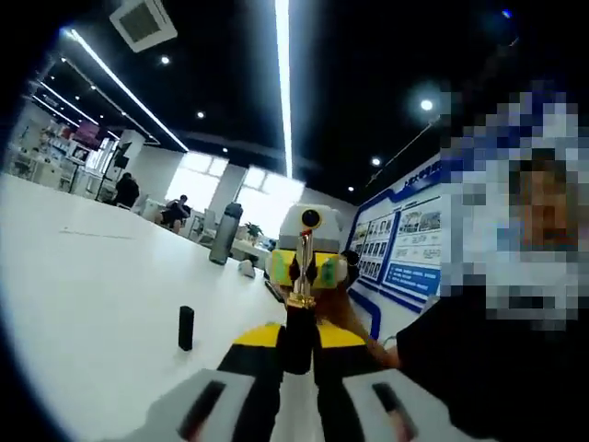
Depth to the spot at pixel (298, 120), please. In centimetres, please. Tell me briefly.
Its depth is about 269 cm.
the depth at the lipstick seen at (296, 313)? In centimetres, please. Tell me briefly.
Maybe 10 cm.
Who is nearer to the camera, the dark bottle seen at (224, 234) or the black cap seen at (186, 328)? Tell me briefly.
The black cap is closer.
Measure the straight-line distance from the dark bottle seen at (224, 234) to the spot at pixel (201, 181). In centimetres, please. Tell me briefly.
The distance is about 478 cm.
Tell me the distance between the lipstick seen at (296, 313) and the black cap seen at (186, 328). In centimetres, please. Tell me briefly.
About 15 cm, straight-line.
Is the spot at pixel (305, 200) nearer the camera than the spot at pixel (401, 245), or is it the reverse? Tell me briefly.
That would be the spot at pixel (401, 245).
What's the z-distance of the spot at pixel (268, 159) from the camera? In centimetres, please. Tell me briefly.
About 426 cm from the camera.
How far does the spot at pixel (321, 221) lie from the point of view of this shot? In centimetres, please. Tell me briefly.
About 25 cm from the camera.
